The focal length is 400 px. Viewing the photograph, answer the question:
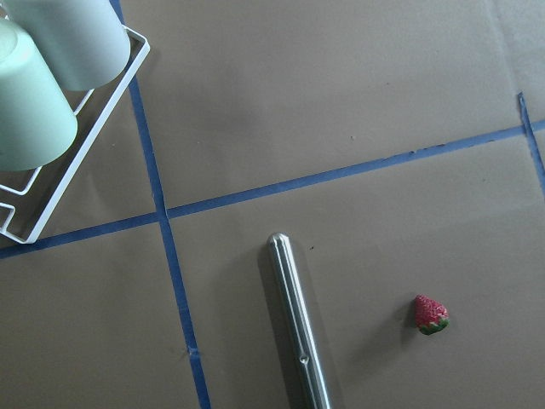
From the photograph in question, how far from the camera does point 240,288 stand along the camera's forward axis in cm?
38.6

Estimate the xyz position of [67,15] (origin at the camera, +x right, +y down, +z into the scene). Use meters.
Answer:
(-0.135, -0.126, 0.260)

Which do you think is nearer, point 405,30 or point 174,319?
point 174,319

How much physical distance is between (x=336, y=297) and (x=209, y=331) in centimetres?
12.9

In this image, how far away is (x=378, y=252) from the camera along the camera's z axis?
403 millimetres

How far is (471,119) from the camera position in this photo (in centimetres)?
42.8

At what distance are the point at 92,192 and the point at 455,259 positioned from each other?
370 mm

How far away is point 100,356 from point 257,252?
0.17 m

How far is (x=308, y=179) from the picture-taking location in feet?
1.33

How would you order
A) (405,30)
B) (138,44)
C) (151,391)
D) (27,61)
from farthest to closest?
(405,30)
(138,44)
(151,391)
(27,61)

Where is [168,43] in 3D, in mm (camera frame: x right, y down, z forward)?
(-107, -167, 405)

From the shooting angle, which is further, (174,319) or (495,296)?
(495,296)

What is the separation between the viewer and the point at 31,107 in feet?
0.85

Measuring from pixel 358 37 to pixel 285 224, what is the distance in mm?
217

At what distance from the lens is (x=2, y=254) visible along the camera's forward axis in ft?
1.21

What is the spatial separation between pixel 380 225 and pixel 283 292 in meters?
0.12

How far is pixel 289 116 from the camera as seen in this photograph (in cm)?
40.9

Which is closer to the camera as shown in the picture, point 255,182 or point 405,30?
point 255,182

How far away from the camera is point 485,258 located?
413 mm

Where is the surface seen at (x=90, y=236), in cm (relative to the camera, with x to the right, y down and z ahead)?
(-17.4, 2.8, 37.8)

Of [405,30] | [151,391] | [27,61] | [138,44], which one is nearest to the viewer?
[27,61]

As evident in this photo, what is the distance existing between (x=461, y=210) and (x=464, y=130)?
0.283ft

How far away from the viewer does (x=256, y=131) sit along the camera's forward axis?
404mm
